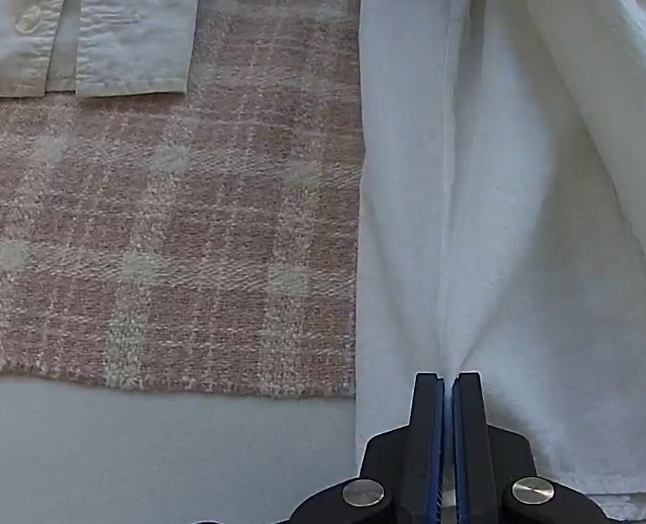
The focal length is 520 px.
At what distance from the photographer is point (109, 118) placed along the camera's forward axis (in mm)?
166

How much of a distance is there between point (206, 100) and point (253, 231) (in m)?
0.05

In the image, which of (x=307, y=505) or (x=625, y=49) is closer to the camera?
(x=307, y=505)

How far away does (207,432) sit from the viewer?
0.14 metres

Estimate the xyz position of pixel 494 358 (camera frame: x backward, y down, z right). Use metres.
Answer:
(-0.146, 0.029, 0.050)

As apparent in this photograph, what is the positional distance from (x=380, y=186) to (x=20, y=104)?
0.14 m

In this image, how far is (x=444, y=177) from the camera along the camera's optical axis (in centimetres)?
17.1

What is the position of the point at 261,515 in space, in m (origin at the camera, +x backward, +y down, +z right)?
(-0.132, 0.069, -0.020)

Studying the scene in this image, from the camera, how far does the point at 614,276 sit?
162 mm

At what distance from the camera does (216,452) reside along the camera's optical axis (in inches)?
5.37

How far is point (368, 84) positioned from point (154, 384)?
0.426 feet

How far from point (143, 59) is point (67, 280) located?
3.16 inches

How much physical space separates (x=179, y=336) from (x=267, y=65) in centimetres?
10.5

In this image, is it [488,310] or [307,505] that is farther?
[488,310]

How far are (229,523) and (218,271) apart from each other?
0.07 meters

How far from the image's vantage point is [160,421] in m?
0.14

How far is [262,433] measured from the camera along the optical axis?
14.1cm

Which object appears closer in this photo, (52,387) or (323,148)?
(52,387)

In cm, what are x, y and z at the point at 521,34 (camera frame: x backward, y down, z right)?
(-19.2, -9.8, 8.0)

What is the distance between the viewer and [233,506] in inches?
5.17

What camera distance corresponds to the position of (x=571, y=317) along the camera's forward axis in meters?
0.16

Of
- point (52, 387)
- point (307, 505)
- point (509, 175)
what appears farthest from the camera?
point (509, 175)

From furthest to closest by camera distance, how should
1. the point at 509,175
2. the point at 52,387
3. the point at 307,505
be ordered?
the point at 509,175 → the point at 52,387 → the point at 307,505
